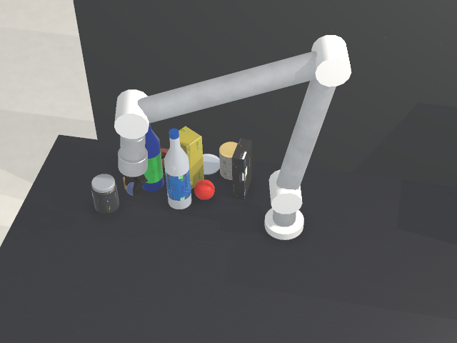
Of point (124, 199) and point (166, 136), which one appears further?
point (166, 136)

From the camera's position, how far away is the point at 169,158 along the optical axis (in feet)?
8.43

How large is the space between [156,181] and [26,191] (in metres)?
1.39

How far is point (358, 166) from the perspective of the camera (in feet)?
10.63

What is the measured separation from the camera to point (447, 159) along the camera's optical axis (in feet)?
10.25

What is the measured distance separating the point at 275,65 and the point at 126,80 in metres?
1.11

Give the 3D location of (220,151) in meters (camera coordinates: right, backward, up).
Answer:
(-0.027, -2.738, 0.066)

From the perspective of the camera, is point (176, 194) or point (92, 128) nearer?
point (176, 194)

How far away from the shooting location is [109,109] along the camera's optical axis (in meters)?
3.31

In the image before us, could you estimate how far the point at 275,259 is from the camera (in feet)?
8.37

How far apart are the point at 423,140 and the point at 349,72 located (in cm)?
101.4

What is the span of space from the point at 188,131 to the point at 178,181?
174 mm

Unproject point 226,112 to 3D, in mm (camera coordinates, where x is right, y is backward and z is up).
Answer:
(-9, -3188, 222)

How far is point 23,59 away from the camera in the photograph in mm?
4651

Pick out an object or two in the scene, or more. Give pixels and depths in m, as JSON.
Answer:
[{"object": "bottle", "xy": [177, 174], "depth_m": 2.593}]

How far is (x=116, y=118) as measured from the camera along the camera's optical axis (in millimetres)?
2253

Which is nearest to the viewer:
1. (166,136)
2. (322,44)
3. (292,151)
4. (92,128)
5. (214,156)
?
(322,44)

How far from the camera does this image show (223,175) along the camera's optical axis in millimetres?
2790
